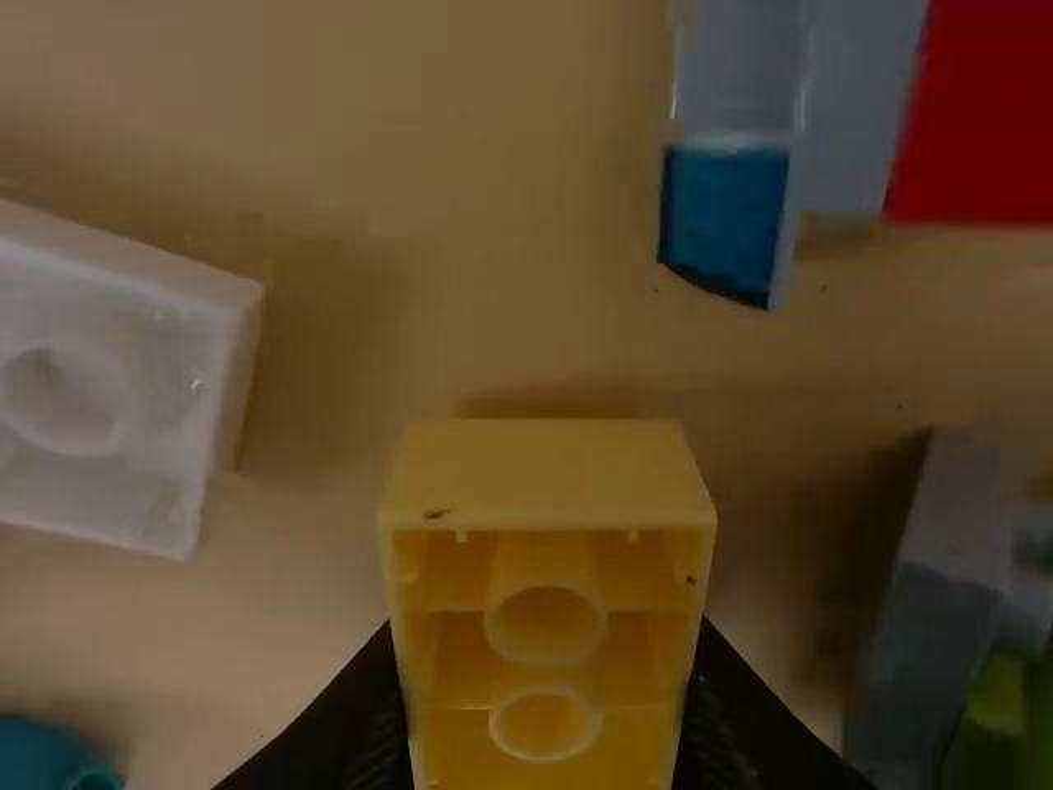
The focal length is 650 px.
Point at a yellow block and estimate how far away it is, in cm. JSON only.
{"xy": [543, 476], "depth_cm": 6.6}
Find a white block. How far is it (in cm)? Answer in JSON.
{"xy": [115, 387], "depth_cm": 6.8}
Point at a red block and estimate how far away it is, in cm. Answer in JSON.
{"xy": [988, 114], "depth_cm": 5.2}
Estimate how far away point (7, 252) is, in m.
0.06
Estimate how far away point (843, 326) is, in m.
0.08
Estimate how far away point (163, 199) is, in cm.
6.9
